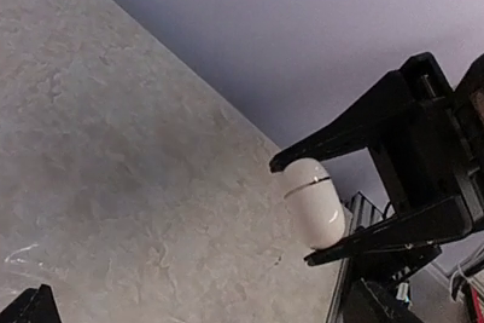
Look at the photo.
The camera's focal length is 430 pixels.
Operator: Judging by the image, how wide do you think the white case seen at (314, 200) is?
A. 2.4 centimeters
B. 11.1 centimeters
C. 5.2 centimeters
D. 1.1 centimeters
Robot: A. 2.4 centimeters
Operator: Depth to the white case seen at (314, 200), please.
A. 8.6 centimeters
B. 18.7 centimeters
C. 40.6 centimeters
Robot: B. 18.7 centimeters
